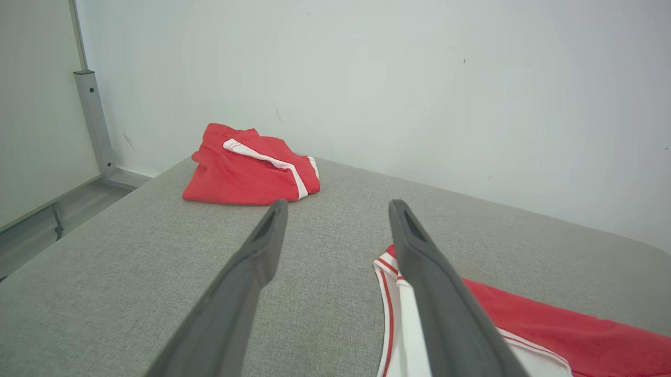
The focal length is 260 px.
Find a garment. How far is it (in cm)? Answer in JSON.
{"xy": [250, 173], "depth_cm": 34.0}
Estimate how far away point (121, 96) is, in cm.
67.8
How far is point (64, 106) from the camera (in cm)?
59.9
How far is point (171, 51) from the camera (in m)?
0.61
